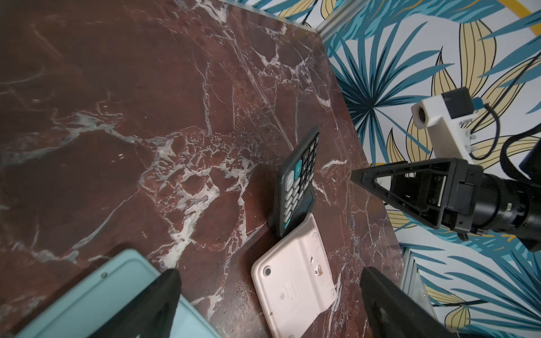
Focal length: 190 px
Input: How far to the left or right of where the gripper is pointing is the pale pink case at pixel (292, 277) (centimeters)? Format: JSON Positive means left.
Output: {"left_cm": -2.9}
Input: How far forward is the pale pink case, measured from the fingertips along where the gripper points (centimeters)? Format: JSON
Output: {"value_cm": 10.2}
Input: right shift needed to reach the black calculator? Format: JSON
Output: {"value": true}
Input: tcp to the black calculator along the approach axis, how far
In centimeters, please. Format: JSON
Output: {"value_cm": 13.1}
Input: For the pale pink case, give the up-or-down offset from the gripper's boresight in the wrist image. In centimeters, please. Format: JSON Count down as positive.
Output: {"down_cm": 14.8}
